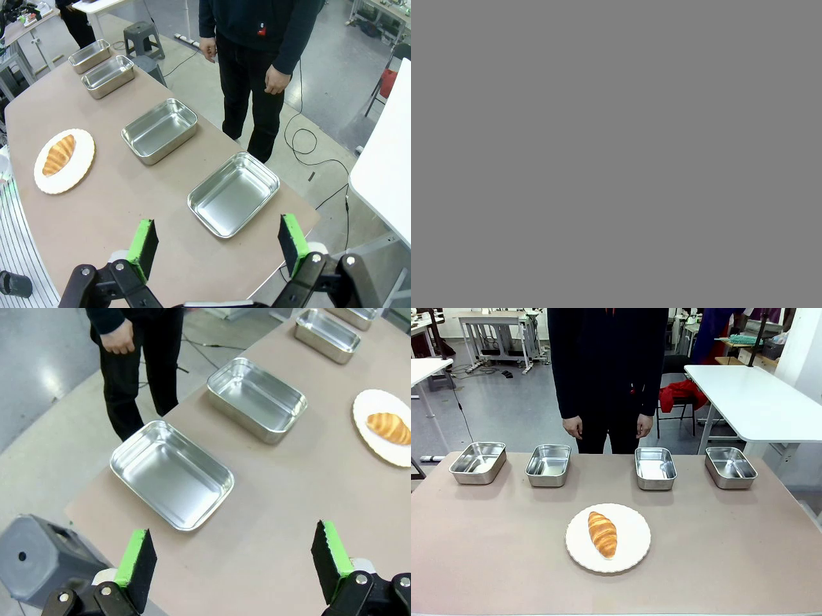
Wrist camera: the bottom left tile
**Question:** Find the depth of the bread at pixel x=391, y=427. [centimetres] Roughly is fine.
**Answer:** 55 centimetres.

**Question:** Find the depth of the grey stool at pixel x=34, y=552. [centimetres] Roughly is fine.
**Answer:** 83 centimetres.

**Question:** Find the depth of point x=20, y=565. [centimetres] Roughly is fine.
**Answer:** 80 centimetres.

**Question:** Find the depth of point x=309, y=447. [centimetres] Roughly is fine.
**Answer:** 55 centimetres.

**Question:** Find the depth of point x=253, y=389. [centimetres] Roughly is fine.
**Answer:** 61 centimetres.

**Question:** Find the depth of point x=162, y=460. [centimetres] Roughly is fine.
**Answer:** 52 centimetres.

